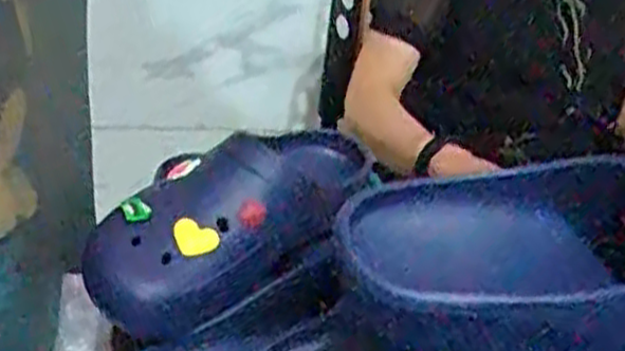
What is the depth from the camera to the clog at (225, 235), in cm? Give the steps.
Edge pixels: (104, 315), (345, 136)
Actual size across the line of sight ≈ 23.5 cm
Size in pixels = √((345 - 104)² + (315 - 136)²) = 300 px
Focal length ≈ 840 px
Distance from the camera = focal length · actual size / size in pixels = 840 · 23.5 / 300 = 65.8 cm
